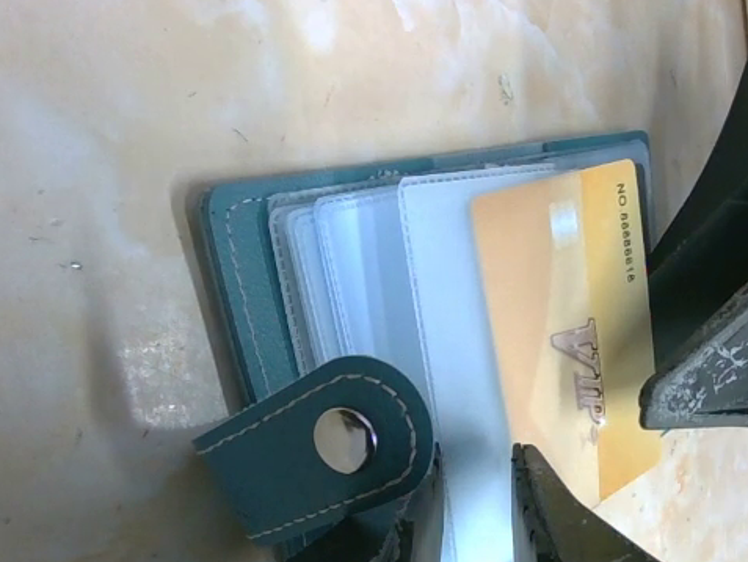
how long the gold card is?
About 84 mm.
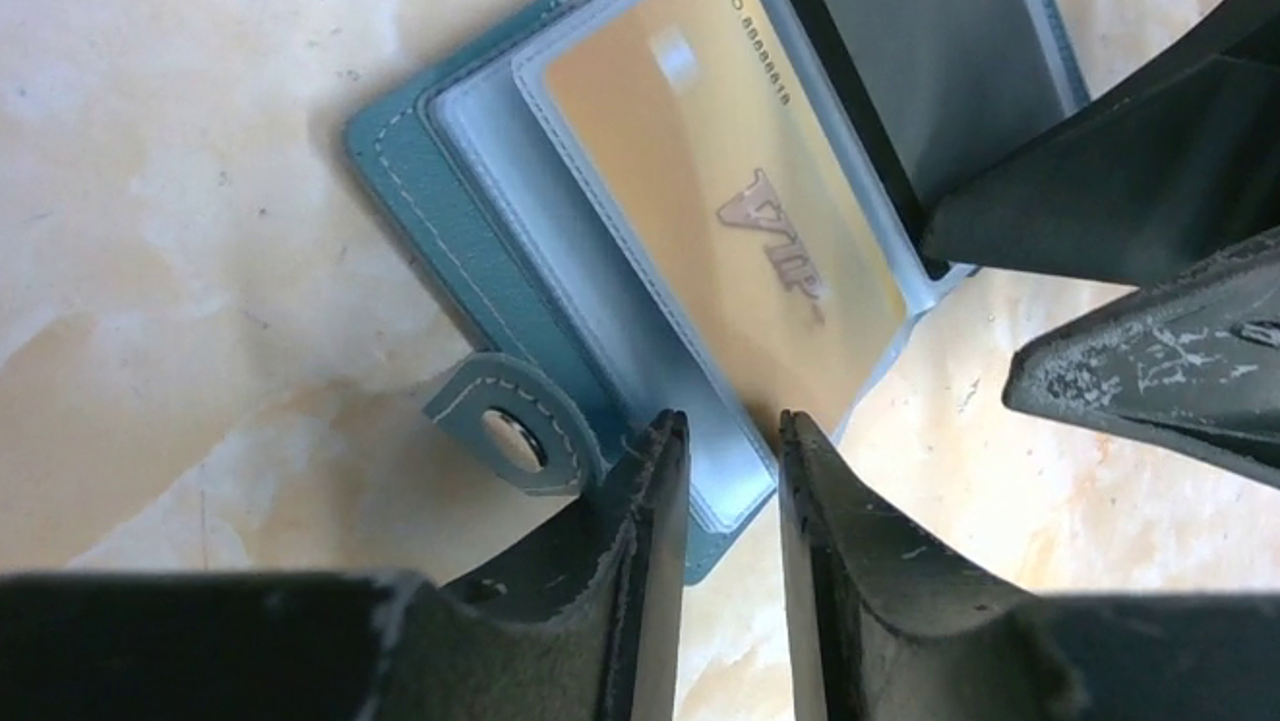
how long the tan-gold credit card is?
About 86 mm.
